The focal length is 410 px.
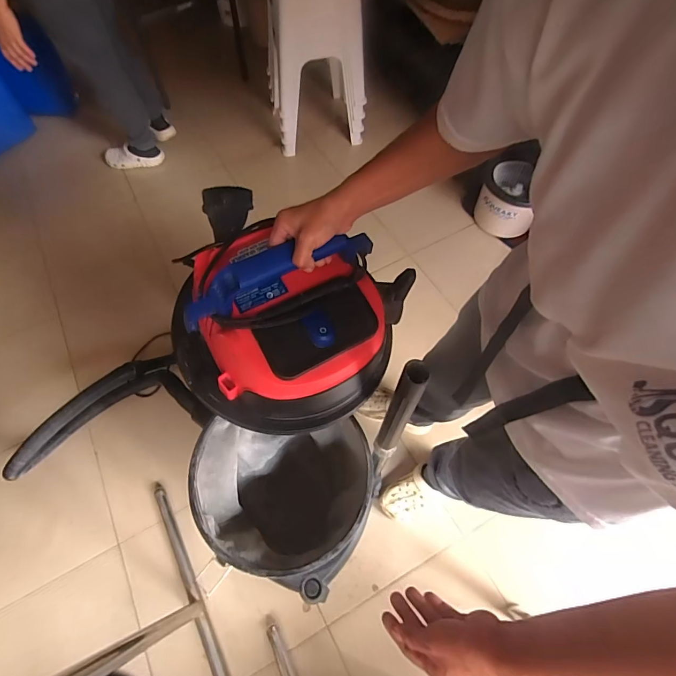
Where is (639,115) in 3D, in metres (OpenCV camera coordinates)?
(0.137, -0.103, 0.194)

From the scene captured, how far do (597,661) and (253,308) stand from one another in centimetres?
44.7

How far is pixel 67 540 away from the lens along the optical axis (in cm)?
108.0

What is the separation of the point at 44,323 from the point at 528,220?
66.38 inches

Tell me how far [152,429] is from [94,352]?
1.201 ft

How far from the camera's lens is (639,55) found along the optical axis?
0.594 ft

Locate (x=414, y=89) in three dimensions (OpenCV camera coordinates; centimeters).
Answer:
(29.2, -97.6, 155.7)

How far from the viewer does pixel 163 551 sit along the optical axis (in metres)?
1.041

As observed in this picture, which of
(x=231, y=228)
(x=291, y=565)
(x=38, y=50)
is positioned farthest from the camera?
(x=38, y=50)

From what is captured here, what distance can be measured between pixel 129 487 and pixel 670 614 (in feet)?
3.739

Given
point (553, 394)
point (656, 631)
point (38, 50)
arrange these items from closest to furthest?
point (656, 631) → point (553, 394) → point (38, 50)

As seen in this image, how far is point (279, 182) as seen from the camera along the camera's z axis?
5.575ft

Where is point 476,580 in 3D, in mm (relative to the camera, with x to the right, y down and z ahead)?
(325, 579, 1062)

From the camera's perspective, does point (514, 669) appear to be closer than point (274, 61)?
Yes

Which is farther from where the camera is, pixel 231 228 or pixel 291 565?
pixel 291 565

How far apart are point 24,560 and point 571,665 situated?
1276 millimetres

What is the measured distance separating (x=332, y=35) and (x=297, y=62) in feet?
0.509

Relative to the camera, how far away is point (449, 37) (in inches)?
54.16

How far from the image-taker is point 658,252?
202 millimetres

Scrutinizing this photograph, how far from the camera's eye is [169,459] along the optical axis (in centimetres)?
114.4

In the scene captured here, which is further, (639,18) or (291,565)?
(291,565)

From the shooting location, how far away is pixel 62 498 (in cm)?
111.7

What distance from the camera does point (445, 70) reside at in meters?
1.541
